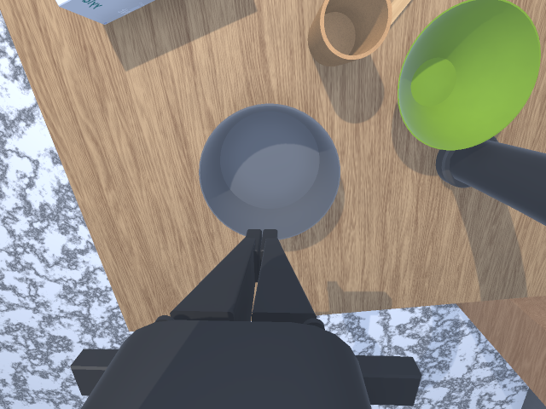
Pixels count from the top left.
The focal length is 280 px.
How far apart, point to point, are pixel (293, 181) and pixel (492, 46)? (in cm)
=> Approximately 31.2 centimeters
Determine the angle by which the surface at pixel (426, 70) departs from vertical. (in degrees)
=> Approximately 90°
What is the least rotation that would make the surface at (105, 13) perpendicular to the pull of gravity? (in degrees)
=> Approximately 90°
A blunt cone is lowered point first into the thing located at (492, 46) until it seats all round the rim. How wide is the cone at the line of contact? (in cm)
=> Approximately 16.3 centimeters
